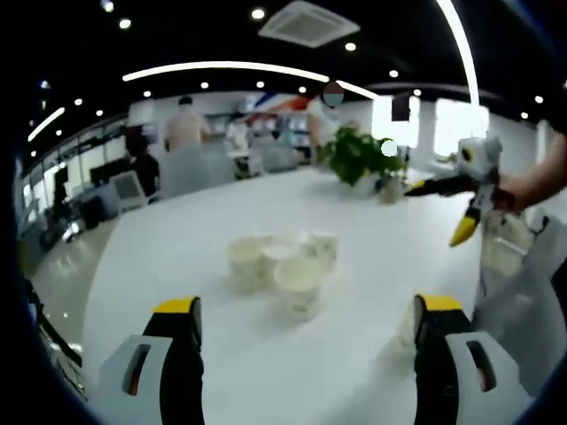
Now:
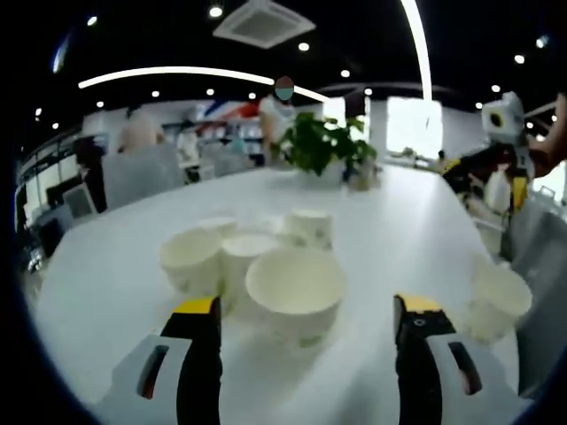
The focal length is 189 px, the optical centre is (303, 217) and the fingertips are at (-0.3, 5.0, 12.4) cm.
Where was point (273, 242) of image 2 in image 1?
[293, 251]
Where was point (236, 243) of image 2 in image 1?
[266, 249]
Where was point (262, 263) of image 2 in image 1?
[283, 265]
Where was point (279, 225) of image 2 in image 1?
[303, 235]
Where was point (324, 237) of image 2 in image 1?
[332, 249]
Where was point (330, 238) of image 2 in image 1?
[337, 250]
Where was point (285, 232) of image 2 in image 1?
[306, 242]
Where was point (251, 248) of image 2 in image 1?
[277, 253]
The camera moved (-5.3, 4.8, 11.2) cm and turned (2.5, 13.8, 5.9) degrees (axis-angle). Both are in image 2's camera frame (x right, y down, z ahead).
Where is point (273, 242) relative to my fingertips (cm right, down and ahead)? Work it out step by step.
In image 1: (293, 251)
Lens distortion: small
Without the rotation = (293, 251) rotated by (-2.5, -13.8, -5.9) degrees = (250, 265)
Disparity in x = 250 − 273 = -23 px
Pixels from centre = 250 − 303 = -53 px
Depth = (focal length × move right − pixels from centre × move ahead) / disparity = (189 × (-5.3) − (-53) × 11.2) / (-23) = (-1001.7 − (-593.6)) / (-23) = -408.1 / (-23) = 17.7 cm
Right of the camera = (x − centre x) × depth / focal length = (273 − 303) × 17.7 / 189 = -2.8 cm
Down from the camera = (y − centre y) × depth / focal length = (242 − 217) × 17.7 / 189 = 2.3 cm
From the fingertips = (right, down, depth) − fingertips = (-2.8, 2.3, 17.7) − (-0.3, 5.0, 12.4) = (-2.5, -2.7, 5.3) cm
Would the fingertips close on that exact spot? no
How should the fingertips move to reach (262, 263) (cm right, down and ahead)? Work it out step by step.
In image 1: (283, 265)
Lens distortion: small
Without the rotation = (283, 265) rotated by (-2.5, -13.8, -5.9) degrees = (240, 281)
Disparity in x = 240 − 262 = -22 px
Pixels from centre = 240 − 303 = -63 px
Depth = (focal length × move right − pixels from centre × move ahead) / disparity = (189 × (-5.3) − (-63) × 11.2) / (-22) = (-1001.7 − (-705.6)) / (-22) = -296.1 / (-22) = 13.5 cm
Right of the camera ≈ -3.0 cm
Down from the camera ≈ 3.4 cm
From the fingertips = (right, down, depth) − fingertips = (-3.0, 3.4, 13.5) − (-0.3, 5.0, 12.4) = (-2.7, -1.6, 1.1) cm
Would the fingertips close on that exact spot? maybe
